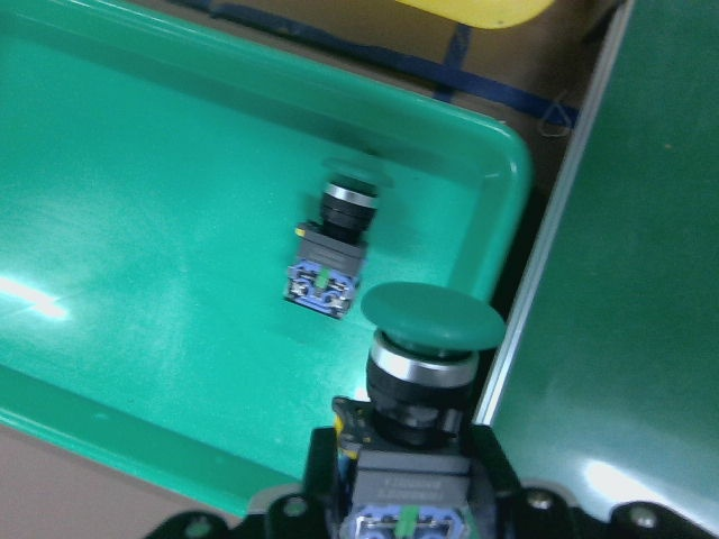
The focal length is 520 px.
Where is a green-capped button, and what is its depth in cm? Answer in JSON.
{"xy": [422, 314], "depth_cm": 14.2}
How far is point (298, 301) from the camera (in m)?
0.268
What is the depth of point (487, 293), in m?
0.262
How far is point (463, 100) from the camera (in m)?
0.272
